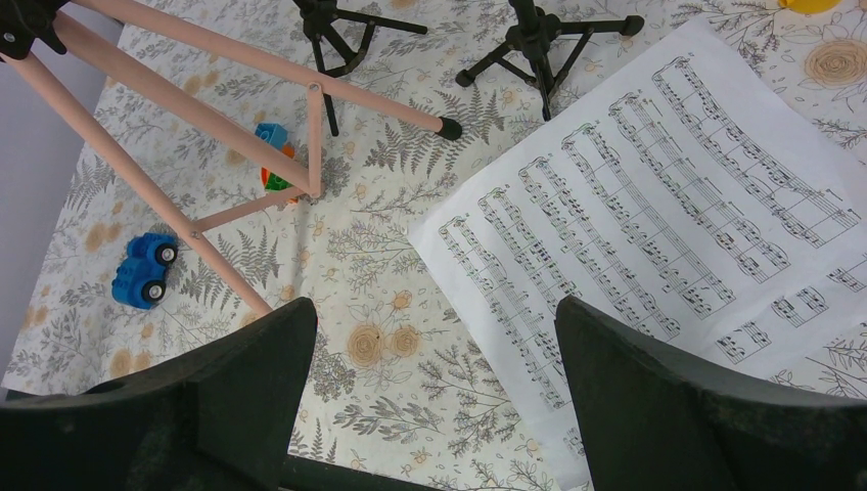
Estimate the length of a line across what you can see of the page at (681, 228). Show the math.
Real size ≈ 29.6 cm
Opposite edges: (483, 350), (826, 139)
Size in the image = √((826 − 483)² + (350 − 139)²) = 403 px
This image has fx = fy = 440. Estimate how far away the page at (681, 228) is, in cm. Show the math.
Depth = focal length × real size / size in the image = 440 × 29.6 / 403 = 32.3 cm
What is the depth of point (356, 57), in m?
0.506
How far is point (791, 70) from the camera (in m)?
0.337
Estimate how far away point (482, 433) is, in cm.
35.5
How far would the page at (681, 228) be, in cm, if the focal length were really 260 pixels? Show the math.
Depth = focal length × real size / size in the image = 260 × 29.6 / 403 = 19.1 cm
